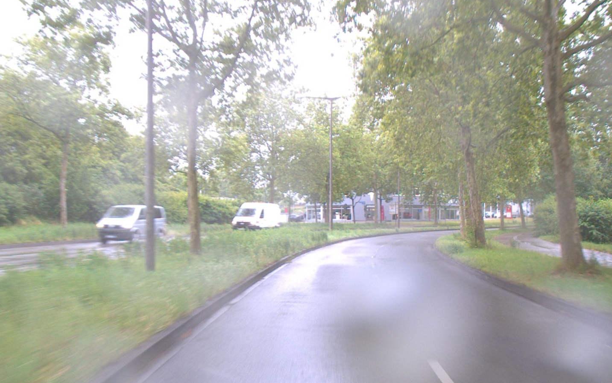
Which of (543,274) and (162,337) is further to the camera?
(543,274)

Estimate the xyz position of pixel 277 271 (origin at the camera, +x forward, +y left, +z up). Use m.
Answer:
(19.18, 0.78, -2.12)

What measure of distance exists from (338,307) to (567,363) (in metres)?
4.82

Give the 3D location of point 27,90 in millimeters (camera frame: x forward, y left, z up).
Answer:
(36196, 14453, 4984)

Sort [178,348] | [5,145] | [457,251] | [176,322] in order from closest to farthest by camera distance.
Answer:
[178,348], [176,322], [457,251], [5,145]

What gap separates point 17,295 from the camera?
10287 mm

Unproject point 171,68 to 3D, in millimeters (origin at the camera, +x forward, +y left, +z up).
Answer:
(20766, 4010, 3498)

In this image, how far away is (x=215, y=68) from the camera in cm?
2453

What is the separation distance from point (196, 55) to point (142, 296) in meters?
12.3

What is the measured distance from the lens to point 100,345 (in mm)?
7035

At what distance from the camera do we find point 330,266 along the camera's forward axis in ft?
70.0

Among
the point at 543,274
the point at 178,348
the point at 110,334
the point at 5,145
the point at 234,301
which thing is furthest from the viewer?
the point at 5,145

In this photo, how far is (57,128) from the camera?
3820cm

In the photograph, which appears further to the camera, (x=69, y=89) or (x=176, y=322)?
(x=69, y=89)

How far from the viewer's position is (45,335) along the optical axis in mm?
7163

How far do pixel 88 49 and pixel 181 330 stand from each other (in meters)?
14.1

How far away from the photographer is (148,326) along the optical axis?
27.6 ft

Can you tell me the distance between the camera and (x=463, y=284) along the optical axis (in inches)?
655

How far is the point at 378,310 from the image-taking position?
11559mm

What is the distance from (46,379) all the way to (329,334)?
4189mm

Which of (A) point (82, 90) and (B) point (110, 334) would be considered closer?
(B) point (110, 334)

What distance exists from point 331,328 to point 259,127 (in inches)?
2248

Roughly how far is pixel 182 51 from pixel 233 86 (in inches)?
140
